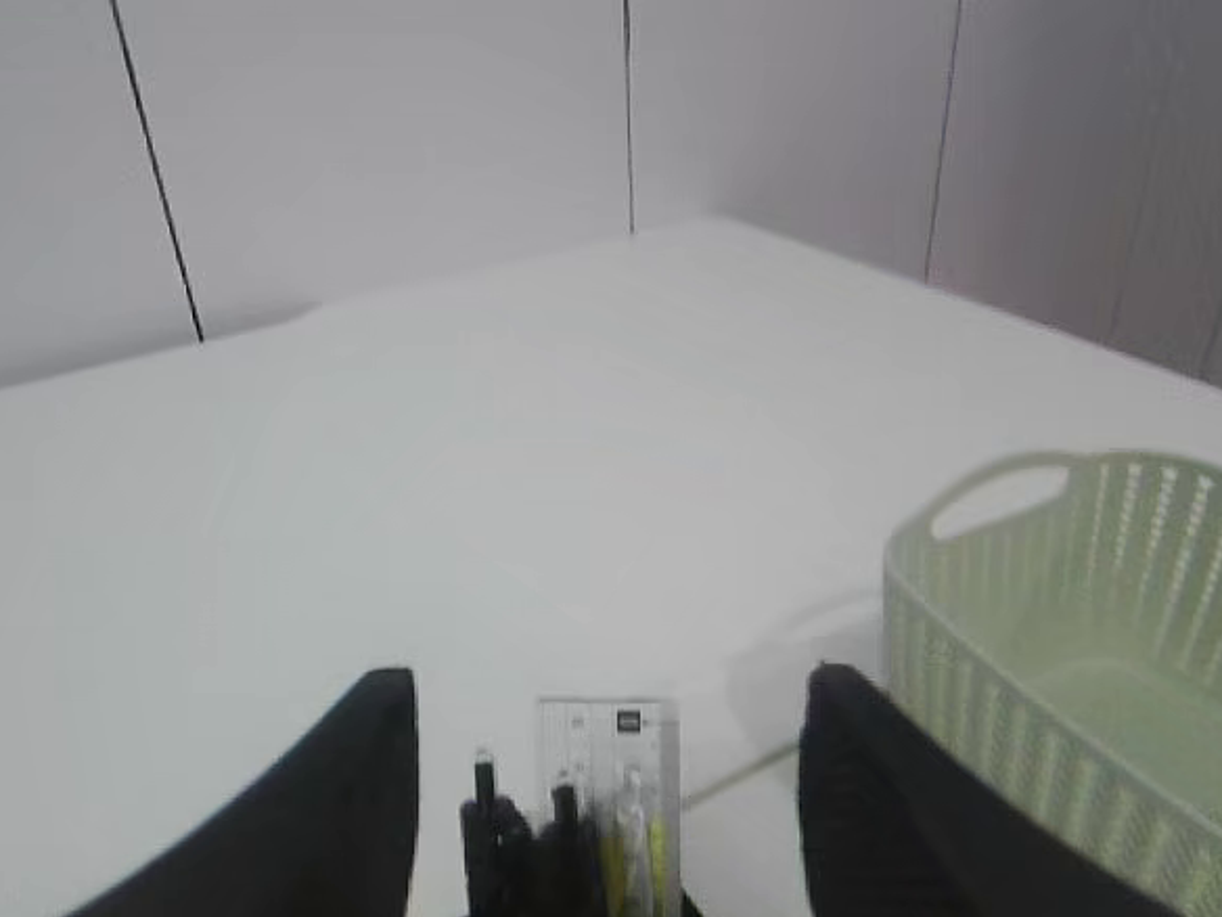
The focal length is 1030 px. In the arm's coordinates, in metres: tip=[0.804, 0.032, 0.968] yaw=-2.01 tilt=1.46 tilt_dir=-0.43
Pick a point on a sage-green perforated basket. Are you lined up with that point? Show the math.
Sage-green perforated basket: at (1072, 643)
Going straight down, the gripper lands: below the picture
Error right in the picture ≈ 0.187 m
Error up in the picture ≈ 0.249 m
Picture right, in the arm's axes = (cos(yaw), sin(yaw)) = (cos(-2.01), sin(-2.01)) = (-0.425, -0.905)
Picture up, in the arm's axes = (-sin(yaw), cos(yaw)) = (0.905, -0.425)
Move = error right × picture right + error up × picture up = 0.187 × (-0.425, -0.905) + 0.249 × (0.905, -0.425) = (0.146, -0.275) m
New position = tip + move = (0.804, 0.032) + (0.146, -0.275) = (0.950, -0.243) m
Distance to move = √(0.146² + (-0.275)²) = 0.311 m
Lined up (within 0.02 m)? 0.311 ≥ 0.02, so no
